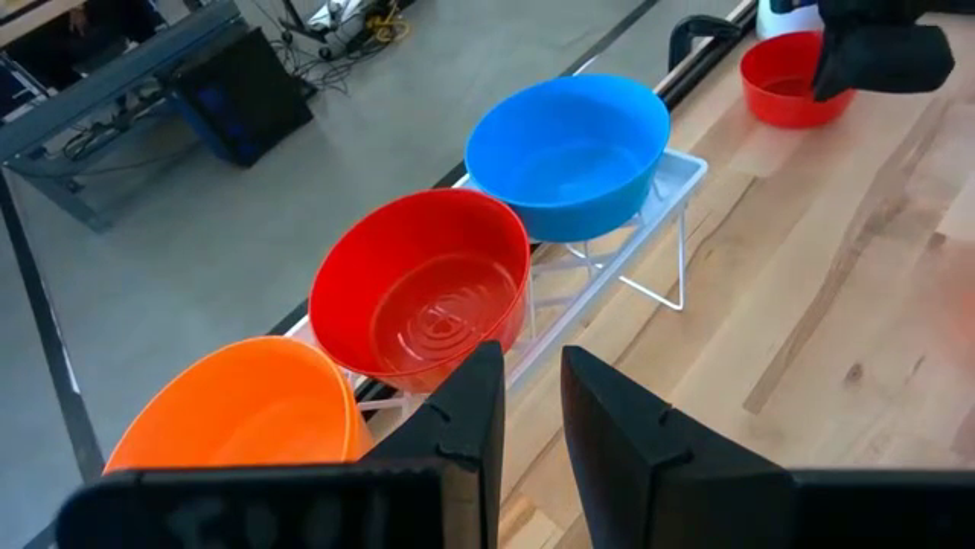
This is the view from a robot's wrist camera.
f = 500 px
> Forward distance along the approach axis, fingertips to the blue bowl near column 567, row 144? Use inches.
10.1in
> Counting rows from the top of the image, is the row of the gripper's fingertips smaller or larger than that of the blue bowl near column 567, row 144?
Larger
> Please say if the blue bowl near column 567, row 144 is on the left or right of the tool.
Right
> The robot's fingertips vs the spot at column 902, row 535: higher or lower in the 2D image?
Higher
